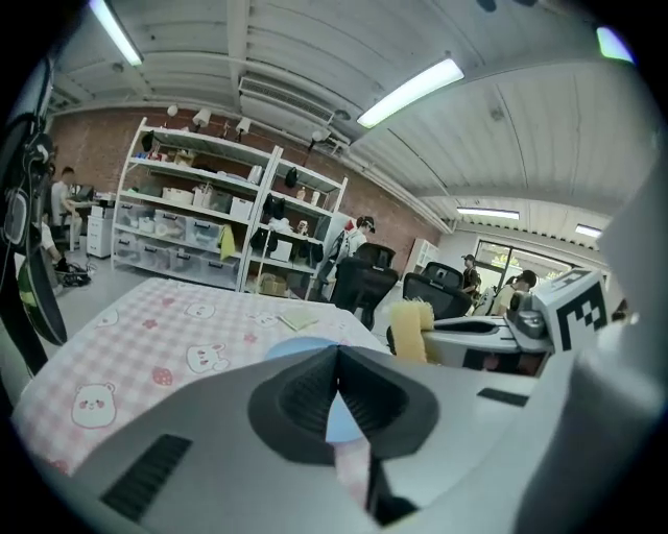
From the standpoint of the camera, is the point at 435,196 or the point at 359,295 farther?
the point at 435,196

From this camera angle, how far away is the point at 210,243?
153.4 cm

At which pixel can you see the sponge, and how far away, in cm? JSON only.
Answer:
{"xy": [411, 331], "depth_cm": 12.7}

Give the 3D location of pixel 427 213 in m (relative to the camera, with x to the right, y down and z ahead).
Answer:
(2.193, -1.290, 3.255)

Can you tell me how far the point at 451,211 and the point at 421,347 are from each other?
4.58m

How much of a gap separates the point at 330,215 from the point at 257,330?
1.92m

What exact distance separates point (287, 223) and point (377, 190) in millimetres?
2004

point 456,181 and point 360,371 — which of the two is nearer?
point 360,371

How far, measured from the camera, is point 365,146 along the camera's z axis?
7.443 feet

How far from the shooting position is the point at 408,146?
6.203ft

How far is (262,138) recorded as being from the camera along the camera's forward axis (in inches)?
74.08

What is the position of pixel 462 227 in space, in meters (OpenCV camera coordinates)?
(3.557, -1.116, 3.548)

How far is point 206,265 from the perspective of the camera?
158.0 cm

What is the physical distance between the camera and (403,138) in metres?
1.75

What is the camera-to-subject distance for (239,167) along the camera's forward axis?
1872 millimetres

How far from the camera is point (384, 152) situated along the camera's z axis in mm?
2271

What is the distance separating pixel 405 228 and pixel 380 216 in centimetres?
82.0

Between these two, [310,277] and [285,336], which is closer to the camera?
[285,336]
